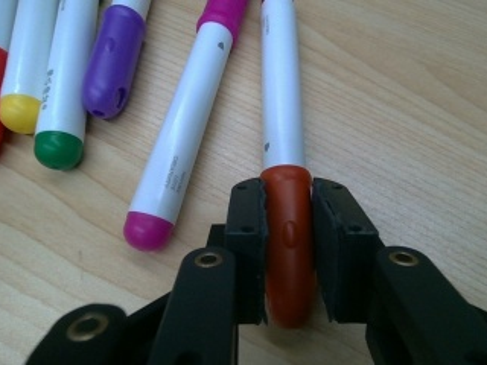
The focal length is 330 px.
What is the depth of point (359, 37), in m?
0.15
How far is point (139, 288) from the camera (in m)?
0.10
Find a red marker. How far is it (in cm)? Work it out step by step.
Pixel: (283, 114)
Edges: (263, 165), (302, 163)
Span in the image = √((302 - 263)² + (165 - 163)²) = 39 px
True span ≈ 1.2 cm
Distance from the camera = focal length × true span / span in the image = 330 × 1.2 / 39 = 10.2 cm
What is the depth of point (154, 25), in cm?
14.9
